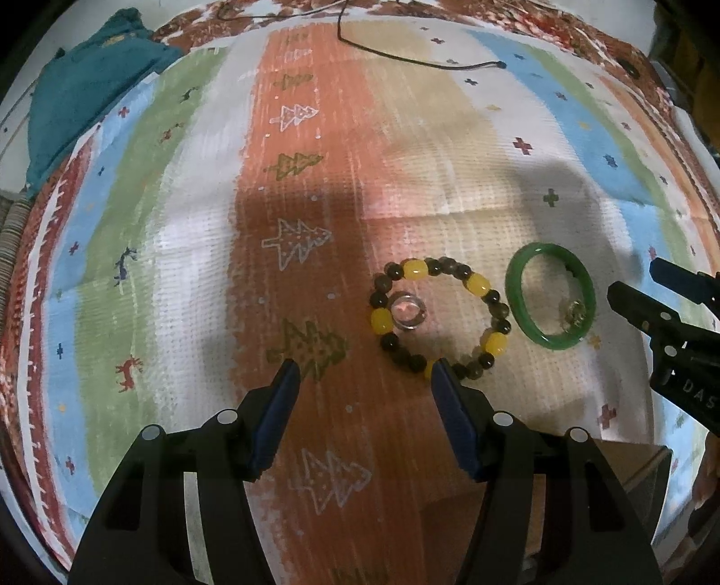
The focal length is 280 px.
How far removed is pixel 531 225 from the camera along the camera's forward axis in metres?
0.17

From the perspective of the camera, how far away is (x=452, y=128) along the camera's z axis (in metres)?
0.19

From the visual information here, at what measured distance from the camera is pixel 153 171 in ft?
0.59

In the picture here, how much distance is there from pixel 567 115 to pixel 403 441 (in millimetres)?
375

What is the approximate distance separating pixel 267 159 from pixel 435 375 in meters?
0.18

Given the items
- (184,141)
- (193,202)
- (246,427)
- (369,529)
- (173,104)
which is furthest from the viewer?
(173,104)

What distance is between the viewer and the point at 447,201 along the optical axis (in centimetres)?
17.0

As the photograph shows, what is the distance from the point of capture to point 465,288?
0.505ft

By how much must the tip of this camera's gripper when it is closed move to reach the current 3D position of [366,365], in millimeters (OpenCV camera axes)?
(1, 0, 9)

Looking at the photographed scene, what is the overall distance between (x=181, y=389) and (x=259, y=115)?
0.746ft

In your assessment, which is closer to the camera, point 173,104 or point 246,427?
point 246,427

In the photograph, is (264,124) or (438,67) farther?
(438,67)

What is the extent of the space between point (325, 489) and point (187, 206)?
0.665ft

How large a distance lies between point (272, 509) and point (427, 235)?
18.3 centimetres

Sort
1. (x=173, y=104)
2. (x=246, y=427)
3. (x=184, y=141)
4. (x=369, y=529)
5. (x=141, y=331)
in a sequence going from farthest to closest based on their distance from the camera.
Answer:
(x=173, y=104)
(x=184, y=141)
(x=141, y=331)
(x=369, y=529)
(x=246, y=427)

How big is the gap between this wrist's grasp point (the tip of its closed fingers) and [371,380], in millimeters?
11

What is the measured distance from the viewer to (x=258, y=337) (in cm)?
14.1

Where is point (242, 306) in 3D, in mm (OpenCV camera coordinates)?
(-70, 5, 147)

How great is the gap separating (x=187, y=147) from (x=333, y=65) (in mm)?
173

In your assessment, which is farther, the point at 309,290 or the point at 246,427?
the point at 309,290

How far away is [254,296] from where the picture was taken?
0.15 metres

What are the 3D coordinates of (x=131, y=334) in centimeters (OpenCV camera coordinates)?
(-16.3, 2.6, 14.1)

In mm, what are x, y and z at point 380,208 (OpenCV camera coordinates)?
(10, -55, 168)

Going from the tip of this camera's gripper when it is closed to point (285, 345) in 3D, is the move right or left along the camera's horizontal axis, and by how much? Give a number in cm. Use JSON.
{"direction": "left", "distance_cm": 4.1}

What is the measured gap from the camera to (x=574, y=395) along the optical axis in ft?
0.44

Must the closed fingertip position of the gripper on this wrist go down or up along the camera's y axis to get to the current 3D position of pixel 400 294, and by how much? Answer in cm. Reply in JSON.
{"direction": "up", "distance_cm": 3.6}

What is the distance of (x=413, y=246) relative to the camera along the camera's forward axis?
0.528 feet
